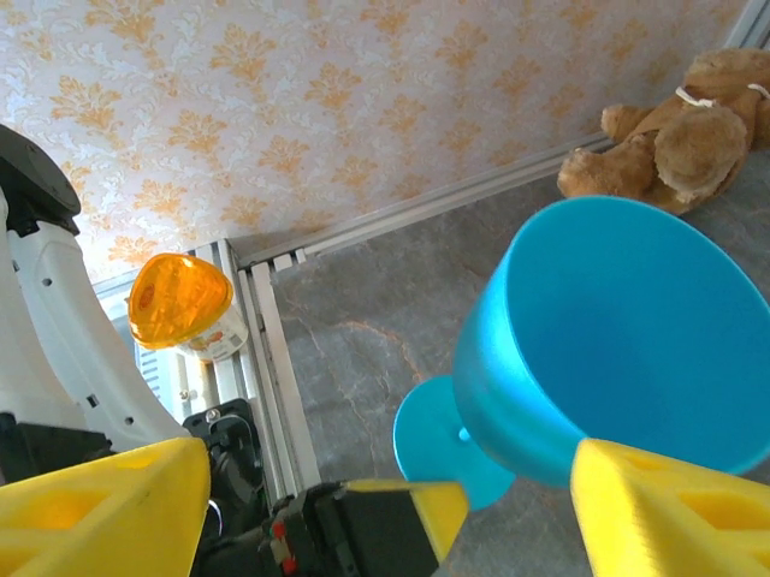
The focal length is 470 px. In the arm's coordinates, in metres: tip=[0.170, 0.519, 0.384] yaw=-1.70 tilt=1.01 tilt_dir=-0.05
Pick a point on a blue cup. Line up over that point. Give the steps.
Blue cup: at (616, 327)
Spot straight below the gripper: (431, 527)
Gap right in the picture ≈ 0.074 m
Gap up in the picture ≈ 0.055 m
Picture right, in the arm's axes = (cos(yaw), sin(yaw)) = (cos(-1.70), sin(-1.70)) = (-0.129, -0.992)
Picture up, in the arm's axes = (-sin(yaw), cos(yaw)) = (0.992, -0.129)
Move = gap right × picture right + gap up × picture up = 0.074 × (-0.129, -0.992) + 0.055 × (0.992, -0.129) = (0.045, -0.081) m
Target = tip + move = (0.170, 0.519) + (0.045, -0.081) = (0.215, 0.438) m
Distance to move = √(0.045² + (-0.081)²) = 0.093 m
Lined up before the move (within 0.02 m)? 0.093 ≥ 0.02, so no
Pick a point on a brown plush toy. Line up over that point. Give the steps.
Brown plush toy: at (680, 153)
Spot straight below the gripper: (431, 527)
Gap right in the picture ≈ 0.220 m
Gap up in the picture ≈ 0.280 m
Picture right, in the arm's axes = (cos(yaw), sin(yaw)) = (cos(-1.70), sin(-1.70)) = (-0.129, -0.992)
Picture up, in the arm's axes = (-sin(yaw), cos(yaw)) = (0.992, -0.129)
Move = gap right × picture right + gap up × picture up = 0.220 × (-0.129, -0.992) + 0.280 × (0.992, -0.129) = (0.249, -0.254) m
Target = tip + move = (0.170, 0.519) + (0.249, -0.254) = (0.419, 0.265) m
Distance to move = √(0.249² + (-0.254)²) = 0.356 m
Lined up before the move (within 0.02 m)? 0.356 ≥ 0.02, so no
